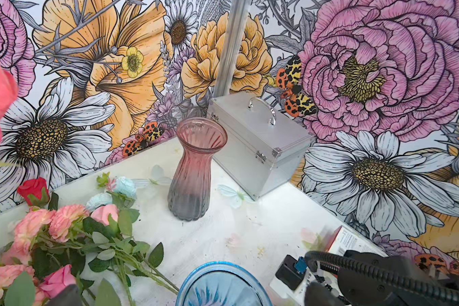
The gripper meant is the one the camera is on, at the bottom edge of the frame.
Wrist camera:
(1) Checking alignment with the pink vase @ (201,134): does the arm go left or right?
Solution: Right
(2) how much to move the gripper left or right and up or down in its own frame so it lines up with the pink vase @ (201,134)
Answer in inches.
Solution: Right 0.4 inches and down 2.2 inches
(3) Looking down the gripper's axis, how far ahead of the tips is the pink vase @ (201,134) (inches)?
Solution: 14.2 inches
